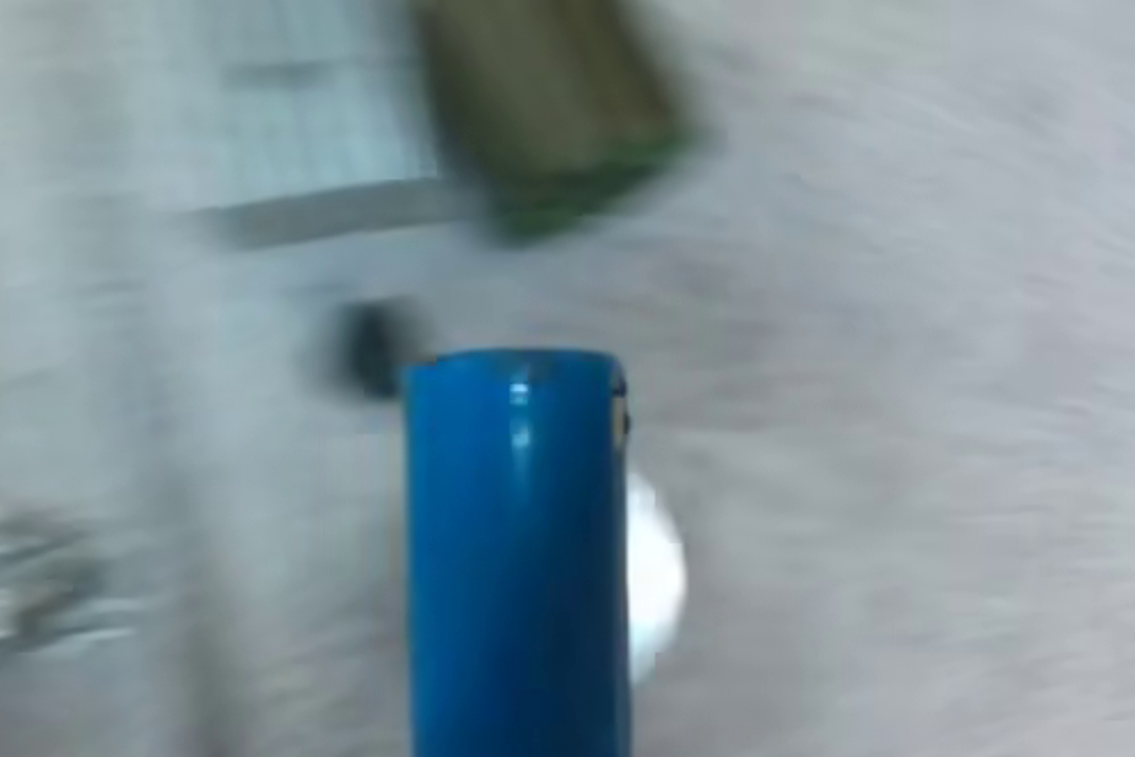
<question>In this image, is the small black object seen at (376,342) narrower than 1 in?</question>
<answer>yes</answer>
